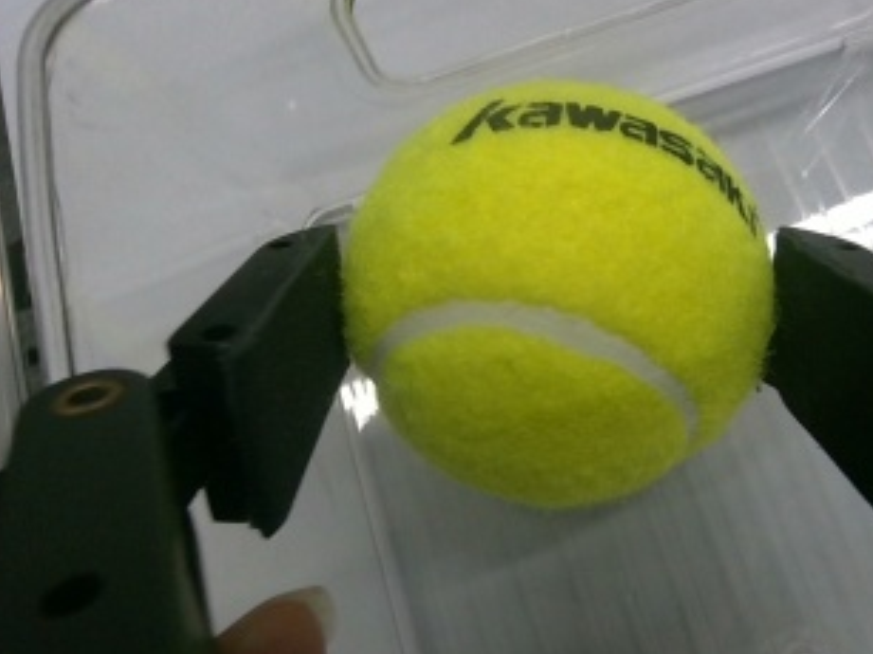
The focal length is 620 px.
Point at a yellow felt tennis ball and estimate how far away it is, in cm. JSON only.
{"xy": [558, 291], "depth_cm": 8.1}
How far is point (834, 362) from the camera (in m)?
0.09
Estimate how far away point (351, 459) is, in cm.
13.5
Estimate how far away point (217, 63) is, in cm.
16.4
